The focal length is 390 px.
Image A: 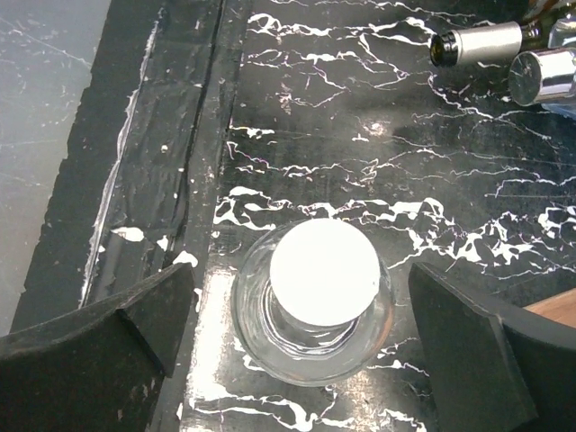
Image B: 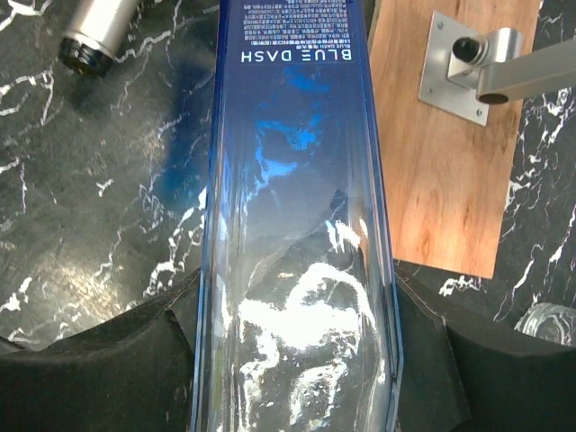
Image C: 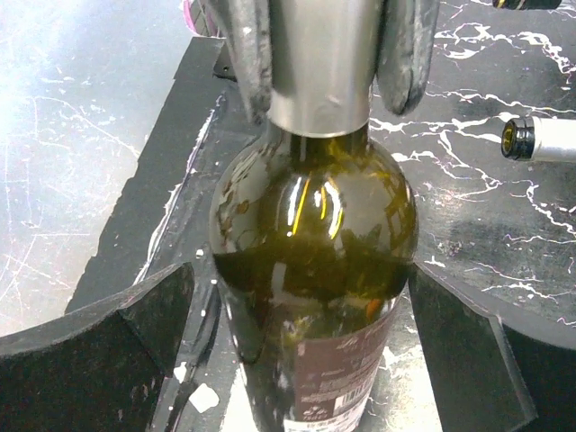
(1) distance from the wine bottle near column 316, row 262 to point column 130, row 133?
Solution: 355 mm
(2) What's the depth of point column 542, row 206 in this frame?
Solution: 310 mm
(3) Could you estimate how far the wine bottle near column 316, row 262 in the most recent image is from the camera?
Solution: 106 mm
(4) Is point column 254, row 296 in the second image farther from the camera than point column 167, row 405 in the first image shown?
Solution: no
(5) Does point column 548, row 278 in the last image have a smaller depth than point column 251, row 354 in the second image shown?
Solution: no
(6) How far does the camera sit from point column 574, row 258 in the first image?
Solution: 350 mm
